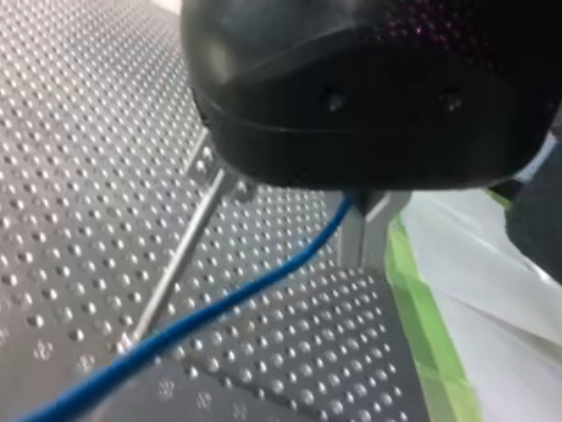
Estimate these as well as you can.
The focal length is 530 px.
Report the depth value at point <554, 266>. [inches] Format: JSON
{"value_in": 30.8}
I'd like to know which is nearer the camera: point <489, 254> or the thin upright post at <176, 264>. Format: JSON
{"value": "thin upright post at <176, 264>"}
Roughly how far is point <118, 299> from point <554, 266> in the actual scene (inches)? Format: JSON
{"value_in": 27.4}
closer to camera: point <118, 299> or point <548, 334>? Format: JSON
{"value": "point <118, 299>"}
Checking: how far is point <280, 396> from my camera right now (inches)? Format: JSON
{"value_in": 11.8}
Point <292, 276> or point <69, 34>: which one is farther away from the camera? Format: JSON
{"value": "point <69, 34>"}
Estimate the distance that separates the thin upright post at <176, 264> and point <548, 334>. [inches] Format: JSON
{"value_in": 18.6}
